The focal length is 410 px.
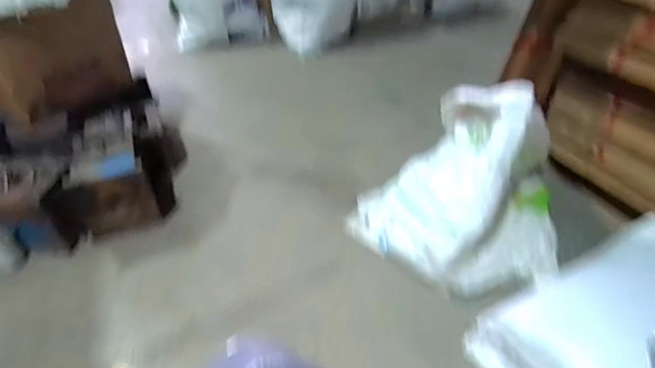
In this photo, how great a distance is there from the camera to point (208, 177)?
208.1cm

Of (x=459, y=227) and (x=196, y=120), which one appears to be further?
(x=196, y=120)

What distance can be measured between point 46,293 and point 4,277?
0.203 metres

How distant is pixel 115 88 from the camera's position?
2.049 meters

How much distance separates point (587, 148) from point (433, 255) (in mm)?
868

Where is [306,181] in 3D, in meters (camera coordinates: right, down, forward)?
(-0.104, -0.012, 2.058)

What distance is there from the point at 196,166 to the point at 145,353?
0.981m

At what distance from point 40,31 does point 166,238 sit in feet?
3.202

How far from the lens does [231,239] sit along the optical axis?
176.9 centimetres

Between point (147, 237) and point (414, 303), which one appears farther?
point (147, 237)

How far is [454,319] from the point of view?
1.423 m

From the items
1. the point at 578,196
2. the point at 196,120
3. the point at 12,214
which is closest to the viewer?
the point at 12,214

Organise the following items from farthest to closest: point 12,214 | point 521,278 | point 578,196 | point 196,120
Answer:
point 196,120 > point 578,196 > point 12,214 > point 521,278

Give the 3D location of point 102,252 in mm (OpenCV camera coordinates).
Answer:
(-954, 290, 1730)

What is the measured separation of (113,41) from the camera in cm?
196.0

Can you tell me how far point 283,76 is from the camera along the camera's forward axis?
2475mm

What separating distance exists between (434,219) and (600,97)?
0.868m

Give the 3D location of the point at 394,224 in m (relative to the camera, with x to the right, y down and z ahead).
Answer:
(0.263, 0.158, 1.599)

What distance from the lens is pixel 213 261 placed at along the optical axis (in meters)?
1.717

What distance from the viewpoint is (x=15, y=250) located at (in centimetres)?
164.5

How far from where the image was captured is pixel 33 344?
142.5 centimetres

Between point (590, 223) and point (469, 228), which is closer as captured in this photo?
point (469, 228)

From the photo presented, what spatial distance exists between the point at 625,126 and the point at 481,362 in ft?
3.491
